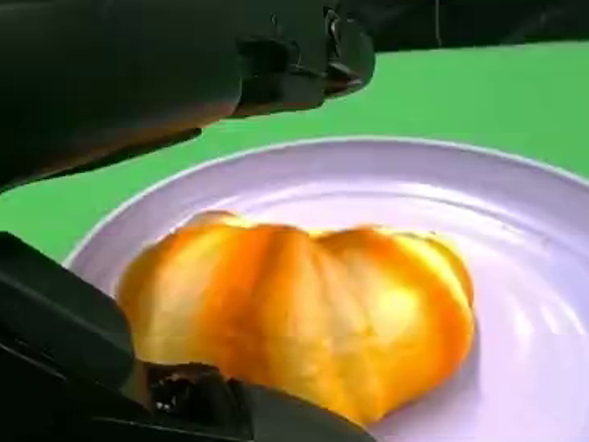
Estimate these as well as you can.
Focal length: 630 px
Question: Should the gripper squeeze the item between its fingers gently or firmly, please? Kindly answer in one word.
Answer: Gently

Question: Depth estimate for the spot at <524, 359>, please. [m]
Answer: 0.185 metres.

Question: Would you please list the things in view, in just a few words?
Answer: Bread roll, pale purple plate, black gripper, green surface

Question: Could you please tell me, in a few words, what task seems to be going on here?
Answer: Picking up or placing food

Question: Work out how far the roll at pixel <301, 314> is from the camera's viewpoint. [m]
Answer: 0.145 metres.

